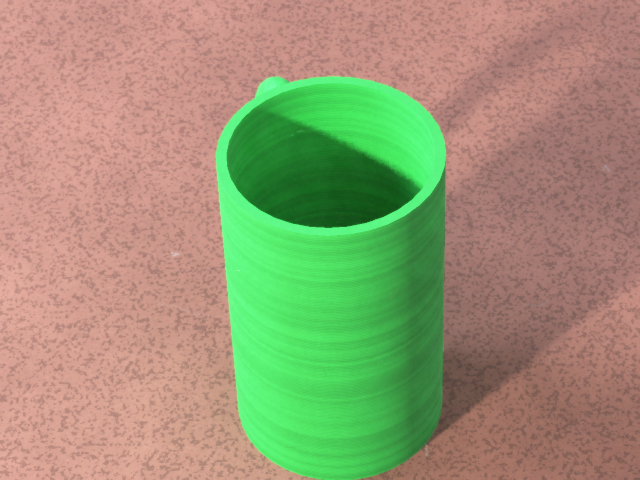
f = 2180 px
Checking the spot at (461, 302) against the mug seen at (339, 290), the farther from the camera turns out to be the spot at (461, 302).
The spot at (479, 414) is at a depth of 69 cm.
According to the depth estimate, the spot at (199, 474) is 68 cm from the camera.
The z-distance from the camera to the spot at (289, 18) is 83 cm.
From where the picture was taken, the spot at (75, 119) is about 79 cm away.
